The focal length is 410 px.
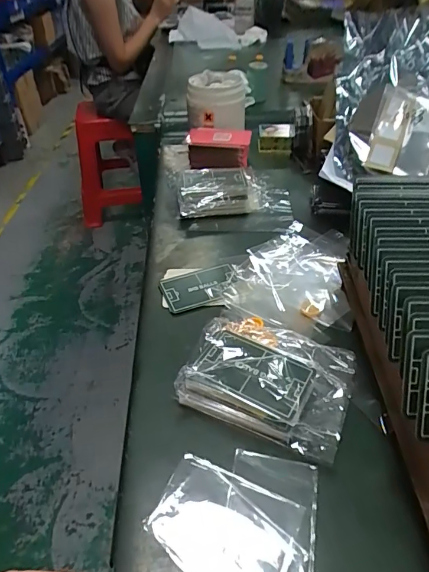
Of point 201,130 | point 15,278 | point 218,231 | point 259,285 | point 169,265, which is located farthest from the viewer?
point 15,278

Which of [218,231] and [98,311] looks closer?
[218,231]

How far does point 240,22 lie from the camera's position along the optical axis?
1326 millimetres

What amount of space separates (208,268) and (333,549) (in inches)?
10.94

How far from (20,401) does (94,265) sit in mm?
696

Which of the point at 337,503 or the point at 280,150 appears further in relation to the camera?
the point at 280,150

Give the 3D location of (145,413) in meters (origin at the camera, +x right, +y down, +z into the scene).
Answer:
(-0.054, 0.100, 0.321)

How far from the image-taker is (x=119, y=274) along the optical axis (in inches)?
66.14

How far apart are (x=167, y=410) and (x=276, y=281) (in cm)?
17.2

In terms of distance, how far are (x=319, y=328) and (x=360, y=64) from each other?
0.425m

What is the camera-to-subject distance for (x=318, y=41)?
86.1 cm

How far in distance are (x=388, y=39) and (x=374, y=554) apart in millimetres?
616

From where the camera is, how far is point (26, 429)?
44.42 inches

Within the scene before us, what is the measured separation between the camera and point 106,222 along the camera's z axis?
6.588ft

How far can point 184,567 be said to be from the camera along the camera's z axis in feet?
0.796

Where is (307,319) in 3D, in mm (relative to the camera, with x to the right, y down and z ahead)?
(90, 33, 398)

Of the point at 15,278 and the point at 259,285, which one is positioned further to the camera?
the point at 15,278

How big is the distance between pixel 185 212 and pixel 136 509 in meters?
0.345

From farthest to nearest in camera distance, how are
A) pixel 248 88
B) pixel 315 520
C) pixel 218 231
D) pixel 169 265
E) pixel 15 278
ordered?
pixel 15 278, pixel 248 88, pixel 218 231, pixel 169 265, pixel 315 520

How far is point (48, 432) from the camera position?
1.123 metres

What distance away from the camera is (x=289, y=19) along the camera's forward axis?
1389 mm

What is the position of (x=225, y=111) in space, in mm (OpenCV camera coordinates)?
(17, -278, 657)

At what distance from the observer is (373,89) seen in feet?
1.855
